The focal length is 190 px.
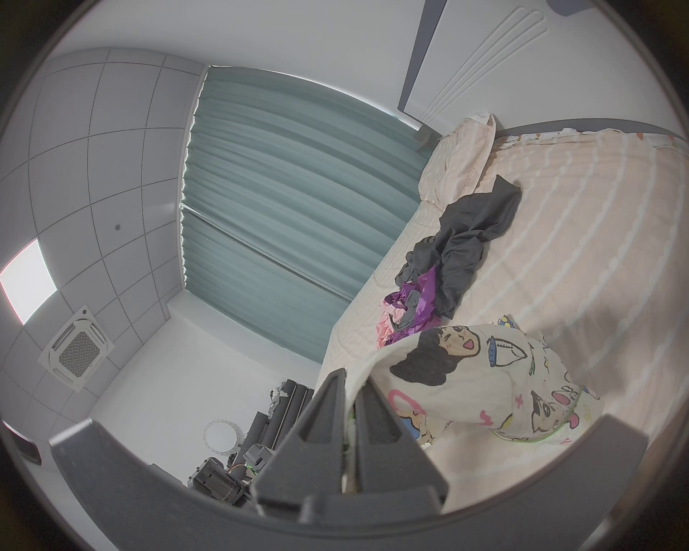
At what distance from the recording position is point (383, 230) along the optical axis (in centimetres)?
167.8

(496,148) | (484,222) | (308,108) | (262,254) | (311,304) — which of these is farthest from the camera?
(311,304)

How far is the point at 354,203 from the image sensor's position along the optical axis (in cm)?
160.0

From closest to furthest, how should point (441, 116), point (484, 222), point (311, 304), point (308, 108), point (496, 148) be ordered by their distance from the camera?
point (484, 222)
point (496, 148)
point (441, 116)
point (308, 108)
point (311, 304)

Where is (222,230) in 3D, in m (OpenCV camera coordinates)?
(-1.455, -0.543, 1.952)

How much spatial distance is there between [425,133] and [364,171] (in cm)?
58.0

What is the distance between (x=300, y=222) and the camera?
1773 mm

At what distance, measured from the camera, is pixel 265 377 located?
2.677 meters

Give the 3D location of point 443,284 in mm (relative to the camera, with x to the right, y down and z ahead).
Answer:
(274, 24, 473)

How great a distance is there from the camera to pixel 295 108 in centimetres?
123.4

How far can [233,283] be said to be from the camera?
94.16 inches

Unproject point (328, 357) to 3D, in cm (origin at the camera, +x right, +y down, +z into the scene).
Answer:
(-13.6, 70.7, 152.1)

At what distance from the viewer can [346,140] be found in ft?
4.407

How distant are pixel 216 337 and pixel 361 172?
3.037m

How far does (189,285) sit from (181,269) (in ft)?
1.135

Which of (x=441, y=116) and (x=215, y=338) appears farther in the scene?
(x=215, y=338)

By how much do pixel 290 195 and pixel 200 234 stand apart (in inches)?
57.83

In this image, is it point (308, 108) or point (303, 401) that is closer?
point (308, 108)

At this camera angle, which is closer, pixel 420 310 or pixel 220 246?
pixel 420 310

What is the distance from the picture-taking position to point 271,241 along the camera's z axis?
6.337 feet

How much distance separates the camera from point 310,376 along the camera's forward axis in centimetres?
280.9

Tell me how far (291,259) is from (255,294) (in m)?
0.880

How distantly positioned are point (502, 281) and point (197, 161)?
106.89 inches
